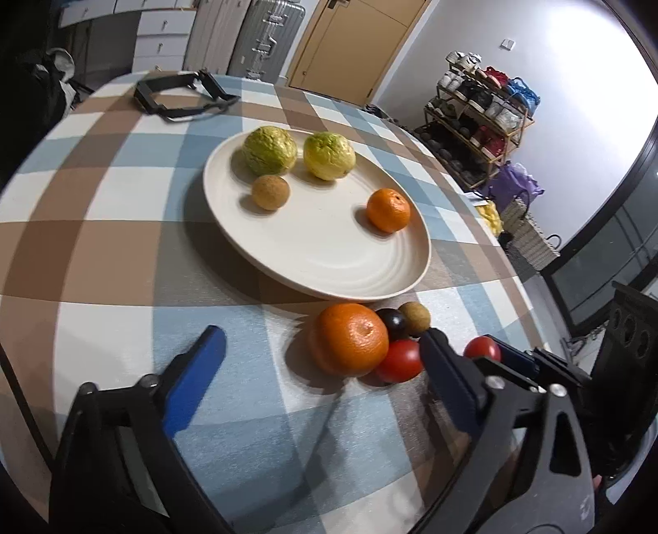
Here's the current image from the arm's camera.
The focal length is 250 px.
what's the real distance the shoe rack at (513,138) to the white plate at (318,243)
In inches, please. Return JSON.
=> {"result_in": 66.6}
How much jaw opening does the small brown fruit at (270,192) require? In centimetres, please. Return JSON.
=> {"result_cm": 2.7}
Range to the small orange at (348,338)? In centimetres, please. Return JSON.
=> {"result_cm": 11.5}
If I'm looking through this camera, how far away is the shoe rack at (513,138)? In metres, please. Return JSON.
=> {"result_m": 1.120}
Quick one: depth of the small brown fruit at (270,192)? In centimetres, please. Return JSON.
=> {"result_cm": 17.2}
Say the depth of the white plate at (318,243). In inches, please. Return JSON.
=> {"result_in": 7.5}
